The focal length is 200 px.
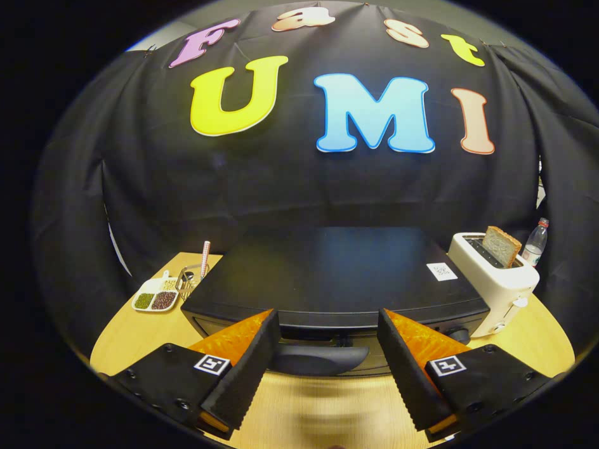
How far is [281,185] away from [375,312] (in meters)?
0.464

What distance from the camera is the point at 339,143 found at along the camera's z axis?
0.496m

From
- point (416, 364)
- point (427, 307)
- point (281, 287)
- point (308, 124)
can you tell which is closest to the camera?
point (416, 364)

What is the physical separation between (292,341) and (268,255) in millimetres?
144

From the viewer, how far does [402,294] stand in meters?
0.166

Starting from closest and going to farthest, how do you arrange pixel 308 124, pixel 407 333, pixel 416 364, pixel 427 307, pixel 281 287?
pixel 416 364 < pixel 407 333 < pixel 427 307 < pixel 281 287 < pixel 308 124

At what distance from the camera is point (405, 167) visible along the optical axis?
0.500 meters

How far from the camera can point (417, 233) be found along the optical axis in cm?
30.1

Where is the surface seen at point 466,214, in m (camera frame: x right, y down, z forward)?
(0.559, -0.044, 0.524)

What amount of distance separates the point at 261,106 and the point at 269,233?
0.410m

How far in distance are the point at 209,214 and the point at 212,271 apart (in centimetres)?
40.8

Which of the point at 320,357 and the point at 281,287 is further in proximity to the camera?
the point at 281,287

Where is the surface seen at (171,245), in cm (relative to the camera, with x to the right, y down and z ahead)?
(-48.3, 8.1, 64.6)

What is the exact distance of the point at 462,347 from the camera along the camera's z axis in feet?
0.191

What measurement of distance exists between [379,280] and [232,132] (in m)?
0.553

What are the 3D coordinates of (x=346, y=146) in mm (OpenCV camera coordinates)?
(118, -239, 497)

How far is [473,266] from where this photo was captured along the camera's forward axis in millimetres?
237

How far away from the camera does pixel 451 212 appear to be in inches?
20.83

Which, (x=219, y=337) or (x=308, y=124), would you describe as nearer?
(x=219, y=337)

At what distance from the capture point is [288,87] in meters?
0.449

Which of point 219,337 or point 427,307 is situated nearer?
point 219,337

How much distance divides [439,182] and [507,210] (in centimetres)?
37.4

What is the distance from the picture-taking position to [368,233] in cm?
32.2
